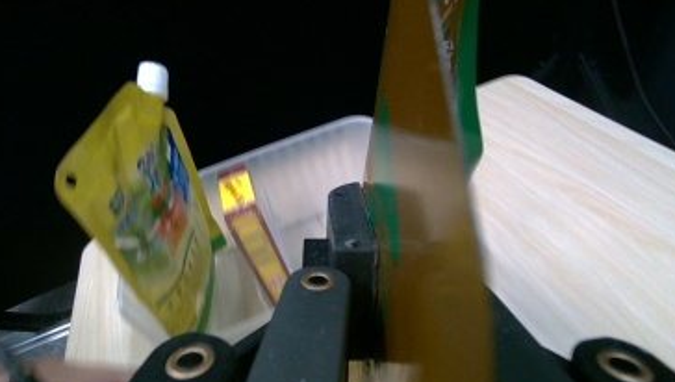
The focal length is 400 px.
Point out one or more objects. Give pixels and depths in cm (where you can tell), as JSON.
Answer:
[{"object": "pouch", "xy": [147, 214], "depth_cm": 24.9}, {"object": "bag", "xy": [431, 193]}]

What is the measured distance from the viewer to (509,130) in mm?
473

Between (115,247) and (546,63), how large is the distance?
4.640ft

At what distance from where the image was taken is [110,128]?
0.743ft

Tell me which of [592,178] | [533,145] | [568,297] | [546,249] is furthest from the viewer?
[533,145]

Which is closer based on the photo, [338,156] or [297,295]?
[297,295]

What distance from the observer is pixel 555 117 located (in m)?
0.475

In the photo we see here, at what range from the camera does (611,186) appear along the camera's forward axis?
1.261 feet

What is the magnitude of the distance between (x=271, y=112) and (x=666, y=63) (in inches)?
39.86

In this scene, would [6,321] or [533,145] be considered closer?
[533,145]

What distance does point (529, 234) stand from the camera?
0.360m

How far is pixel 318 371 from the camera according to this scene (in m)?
0.052

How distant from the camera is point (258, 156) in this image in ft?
1.213

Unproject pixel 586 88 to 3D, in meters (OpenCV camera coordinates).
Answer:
(0.770, -0.319, 1.264)

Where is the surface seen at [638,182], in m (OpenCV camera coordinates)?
(0.278, -0.008, 0.381)

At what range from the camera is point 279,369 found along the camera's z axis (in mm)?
52

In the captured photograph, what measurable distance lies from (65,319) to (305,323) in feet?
4.731

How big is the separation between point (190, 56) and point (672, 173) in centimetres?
85.9
